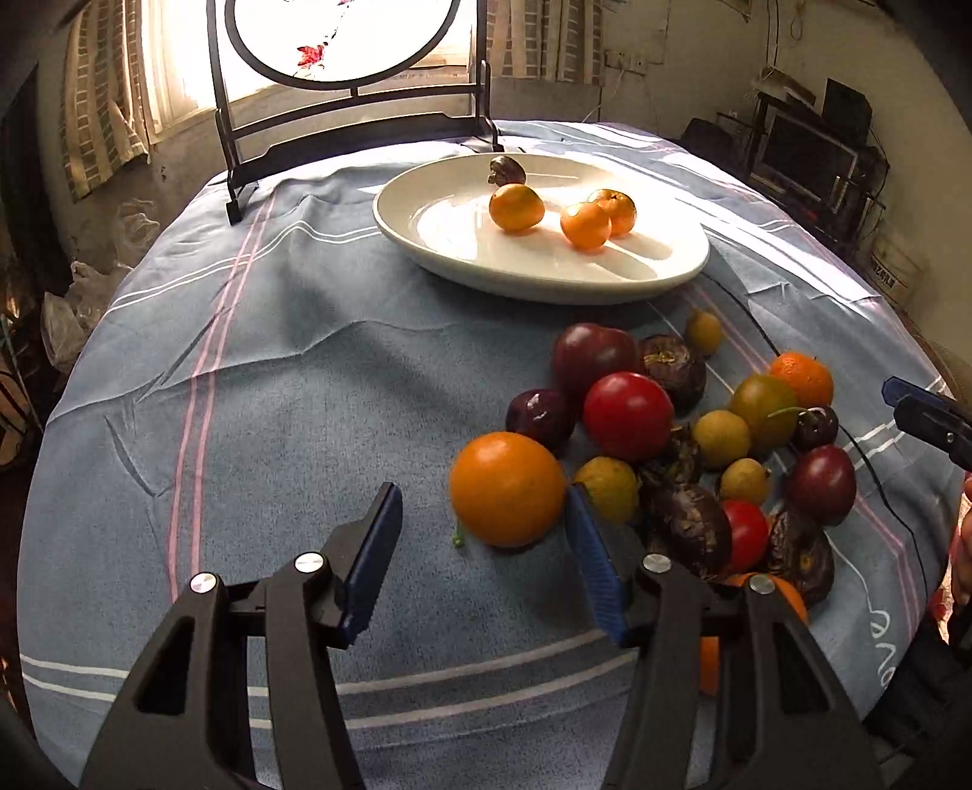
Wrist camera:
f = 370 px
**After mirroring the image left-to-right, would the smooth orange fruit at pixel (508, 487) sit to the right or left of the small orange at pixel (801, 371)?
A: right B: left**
A

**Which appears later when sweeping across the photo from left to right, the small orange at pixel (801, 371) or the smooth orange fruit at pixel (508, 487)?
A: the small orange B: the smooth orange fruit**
A

